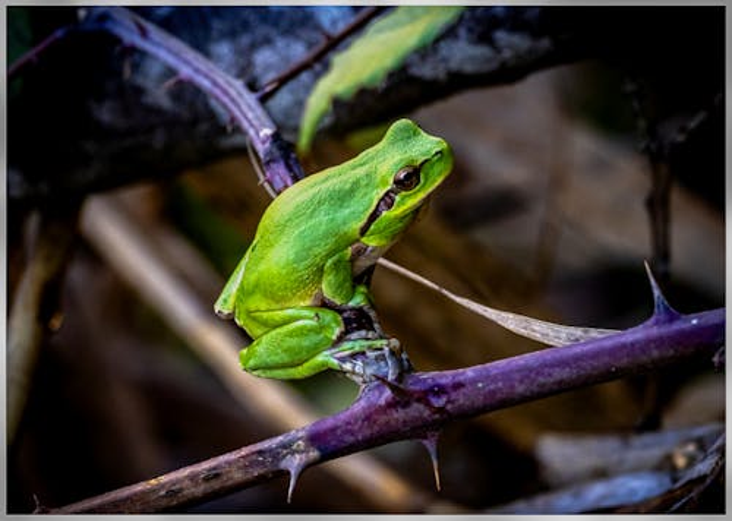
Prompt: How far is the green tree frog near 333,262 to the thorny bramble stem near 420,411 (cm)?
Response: 3.4

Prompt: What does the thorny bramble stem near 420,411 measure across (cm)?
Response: 0.8

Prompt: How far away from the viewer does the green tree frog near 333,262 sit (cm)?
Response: 21.5

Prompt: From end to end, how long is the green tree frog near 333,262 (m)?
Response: 0.044

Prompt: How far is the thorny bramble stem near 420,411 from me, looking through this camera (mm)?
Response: 190

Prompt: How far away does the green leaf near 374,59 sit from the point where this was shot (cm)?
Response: 22.6

